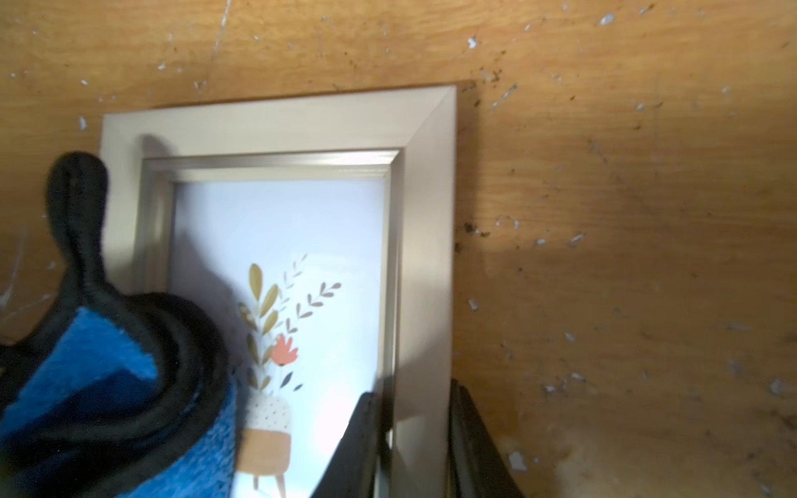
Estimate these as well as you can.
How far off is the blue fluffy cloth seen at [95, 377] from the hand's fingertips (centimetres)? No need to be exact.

~9 centimeters

